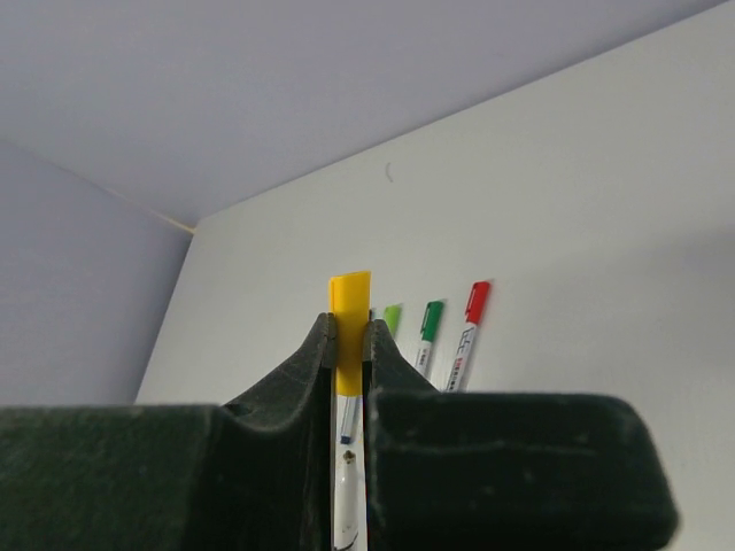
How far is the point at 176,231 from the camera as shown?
0.913 metres

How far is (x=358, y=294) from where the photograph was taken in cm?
14.2

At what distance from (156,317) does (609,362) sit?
2.585 ft

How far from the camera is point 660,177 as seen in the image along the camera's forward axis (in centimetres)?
36.0

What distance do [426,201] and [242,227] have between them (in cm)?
37.4

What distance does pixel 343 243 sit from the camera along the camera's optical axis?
1.886ft

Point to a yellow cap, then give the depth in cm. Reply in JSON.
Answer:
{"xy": [350, 301], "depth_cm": 14.2}

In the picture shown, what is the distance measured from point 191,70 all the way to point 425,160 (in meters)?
0.301

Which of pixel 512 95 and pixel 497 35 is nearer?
pixel 497 35

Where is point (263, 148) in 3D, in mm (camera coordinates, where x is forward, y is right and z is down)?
(655, -164, -180)

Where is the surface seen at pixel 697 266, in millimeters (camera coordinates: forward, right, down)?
(318, 229, -4)

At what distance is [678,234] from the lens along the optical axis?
33.4cm

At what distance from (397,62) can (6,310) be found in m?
0.676

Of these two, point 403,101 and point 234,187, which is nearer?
point 403,101

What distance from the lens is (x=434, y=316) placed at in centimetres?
43.5

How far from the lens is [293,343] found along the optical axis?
21.85 inches

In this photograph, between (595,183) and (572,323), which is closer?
(572,323)

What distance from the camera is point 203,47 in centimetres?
50.3
